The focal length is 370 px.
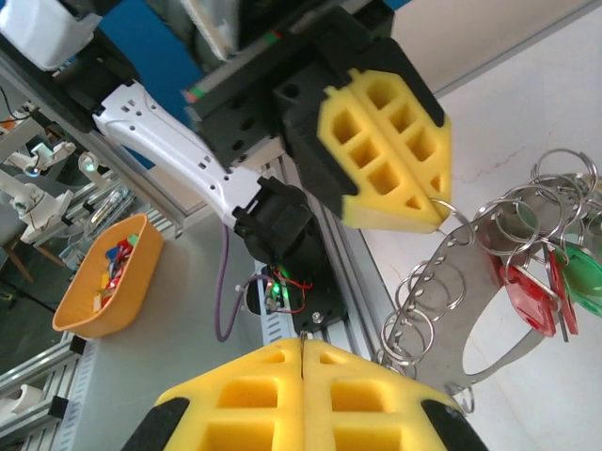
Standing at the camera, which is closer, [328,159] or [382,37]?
[328,159]

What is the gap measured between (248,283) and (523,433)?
0.37m

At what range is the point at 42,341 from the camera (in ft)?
7.91

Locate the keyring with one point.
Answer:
(442, 272)

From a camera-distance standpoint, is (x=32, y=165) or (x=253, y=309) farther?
(x=32, y=165)

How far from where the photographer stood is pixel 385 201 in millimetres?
133

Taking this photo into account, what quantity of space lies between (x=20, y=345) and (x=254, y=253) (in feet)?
9.57

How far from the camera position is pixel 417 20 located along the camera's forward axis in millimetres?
629

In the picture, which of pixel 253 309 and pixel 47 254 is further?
pixel 47 254

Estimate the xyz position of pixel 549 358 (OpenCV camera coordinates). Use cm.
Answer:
(21.5, 11.4, 31.3)

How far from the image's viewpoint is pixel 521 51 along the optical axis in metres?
0.59

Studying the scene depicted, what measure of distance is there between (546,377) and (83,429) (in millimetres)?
602

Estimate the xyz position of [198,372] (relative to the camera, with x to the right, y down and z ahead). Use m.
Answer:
(-0.136, 0.200, 0.500)

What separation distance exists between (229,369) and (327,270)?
1.374 feet

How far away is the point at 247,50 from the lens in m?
0.14

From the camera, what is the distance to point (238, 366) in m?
0.07

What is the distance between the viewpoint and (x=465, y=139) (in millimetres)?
527

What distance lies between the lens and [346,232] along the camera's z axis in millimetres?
529
